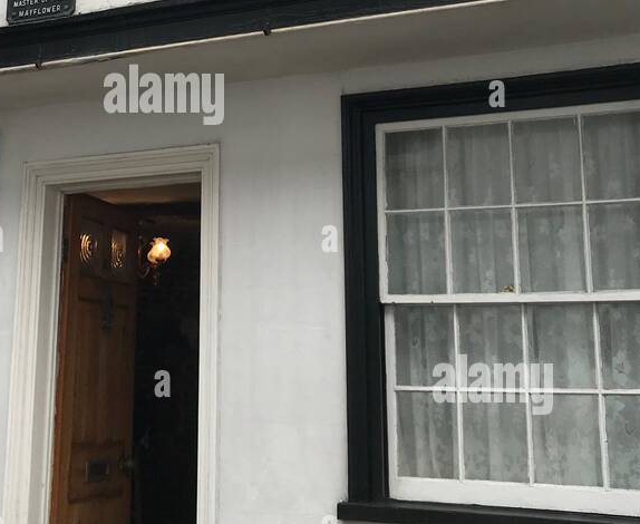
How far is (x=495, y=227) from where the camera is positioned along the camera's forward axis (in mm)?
5202

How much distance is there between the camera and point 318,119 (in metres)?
5.45

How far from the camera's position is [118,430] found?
690 centimetres

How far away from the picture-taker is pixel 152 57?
204 inches

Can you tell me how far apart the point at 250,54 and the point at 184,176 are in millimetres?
965

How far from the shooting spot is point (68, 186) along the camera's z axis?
6.07 metres

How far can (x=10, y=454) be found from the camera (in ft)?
19.0

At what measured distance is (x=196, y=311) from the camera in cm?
1103

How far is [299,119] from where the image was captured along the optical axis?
5.48 metres

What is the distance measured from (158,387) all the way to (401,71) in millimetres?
5591

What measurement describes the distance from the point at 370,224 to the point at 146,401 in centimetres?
559

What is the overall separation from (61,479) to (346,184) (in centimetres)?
246

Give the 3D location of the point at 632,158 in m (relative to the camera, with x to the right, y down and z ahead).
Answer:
(1.43, -0.49, 5.01)

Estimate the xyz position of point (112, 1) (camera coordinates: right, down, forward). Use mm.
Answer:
(-1092, -1375, 5265)

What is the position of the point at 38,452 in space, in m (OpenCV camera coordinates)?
(-1.62, 1.10, 5.90)

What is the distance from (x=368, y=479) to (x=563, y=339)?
113 cm

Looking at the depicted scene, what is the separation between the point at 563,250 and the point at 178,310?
20.0 ft

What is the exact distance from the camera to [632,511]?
4.81m

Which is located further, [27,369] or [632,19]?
[27,369]
